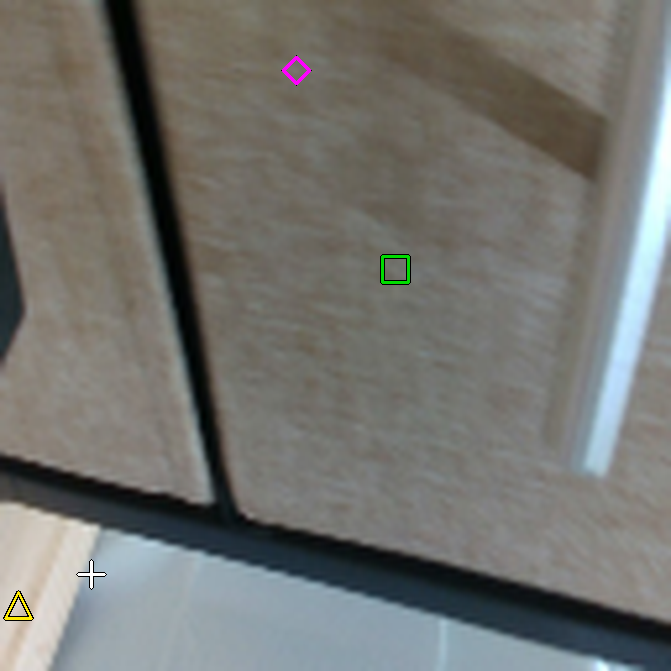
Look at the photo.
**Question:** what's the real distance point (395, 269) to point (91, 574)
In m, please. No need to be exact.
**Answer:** 0.52 meters

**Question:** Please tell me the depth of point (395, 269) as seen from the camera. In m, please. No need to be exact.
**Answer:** 0.17 meters

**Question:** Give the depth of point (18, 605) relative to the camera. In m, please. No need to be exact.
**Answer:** 0.50 meters

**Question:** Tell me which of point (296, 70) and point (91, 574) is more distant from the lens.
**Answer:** Point (91, 574)

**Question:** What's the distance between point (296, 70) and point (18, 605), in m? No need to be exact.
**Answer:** 0.47 meters

